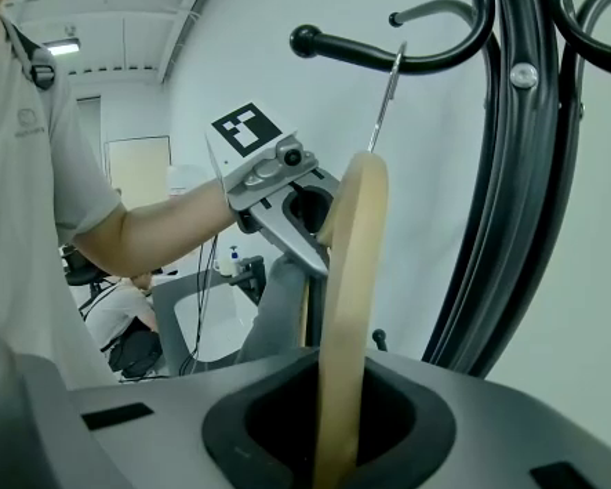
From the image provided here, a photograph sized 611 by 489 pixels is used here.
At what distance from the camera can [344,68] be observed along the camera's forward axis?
438 millimetres

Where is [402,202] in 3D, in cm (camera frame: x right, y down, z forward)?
(20.7, -9.1, 41.3)

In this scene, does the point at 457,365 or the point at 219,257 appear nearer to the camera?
the point at 457,365

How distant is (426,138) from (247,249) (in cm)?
89.8

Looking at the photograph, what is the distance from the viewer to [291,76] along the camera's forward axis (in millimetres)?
590

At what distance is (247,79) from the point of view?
80.3cm

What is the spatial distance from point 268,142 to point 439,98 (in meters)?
0.35

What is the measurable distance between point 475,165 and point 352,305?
1.221ft

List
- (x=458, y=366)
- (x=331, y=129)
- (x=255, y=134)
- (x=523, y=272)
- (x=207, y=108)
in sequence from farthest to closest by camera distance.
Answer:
(x=207, y=108), (x=331, y=129), (x=255, y=134), (x=458, y=366), (x=523, y=272)

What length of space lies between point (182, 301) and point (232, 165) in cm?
86.7

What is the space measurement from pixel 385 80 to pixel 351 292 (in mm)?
506

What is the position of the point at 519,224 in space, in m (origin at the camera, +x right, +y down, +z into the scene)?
(0.104, -0.009, 0.071)

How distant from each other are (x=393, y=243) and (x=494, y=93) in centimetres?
40.2

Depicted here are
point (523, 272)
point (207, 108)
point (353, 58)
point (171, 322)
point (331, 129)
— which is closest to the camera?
point (523, 272)

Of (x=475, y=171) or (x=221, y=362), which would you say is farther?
(x=221, y=362)

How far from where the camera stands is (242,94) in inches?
33.81

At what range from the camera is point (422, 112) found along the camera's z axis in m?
0.33

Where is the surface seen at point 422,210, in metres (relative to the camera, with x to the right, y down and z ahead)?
(0.237, -0.069, 0.378)

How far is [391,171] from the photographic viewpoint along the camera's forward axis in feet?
1.37

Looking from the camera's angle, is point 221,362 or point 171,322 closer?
point 221,362

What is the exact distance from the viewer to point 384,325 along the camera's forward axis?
1.701 ft

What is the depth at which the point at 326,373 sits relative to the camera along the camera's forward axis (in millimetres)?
77

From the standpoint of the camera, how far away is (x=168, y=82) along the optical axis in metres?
2.64
